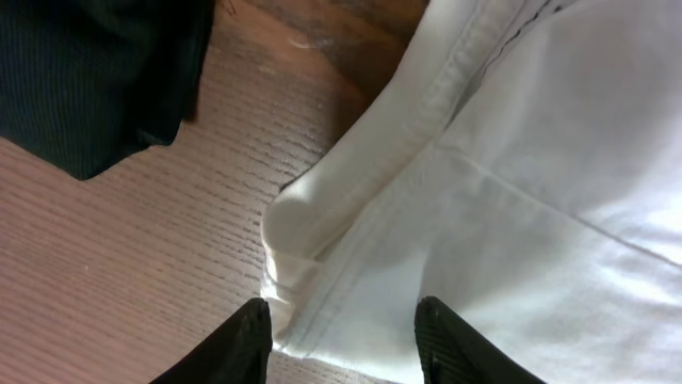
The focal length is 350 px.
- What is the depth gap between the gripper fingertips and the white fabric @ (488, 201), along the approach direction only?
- 20 mm
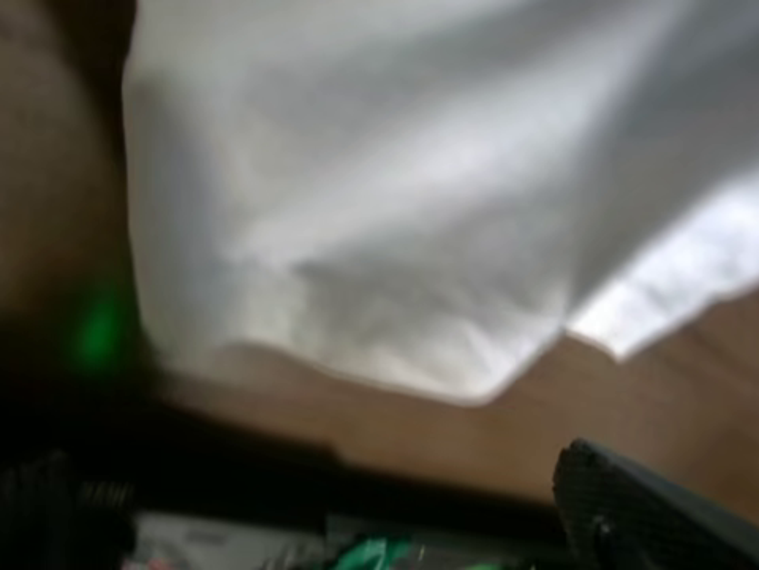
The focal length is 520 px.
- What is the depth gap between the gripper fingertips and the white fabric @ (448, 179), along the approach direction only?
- 37 mm
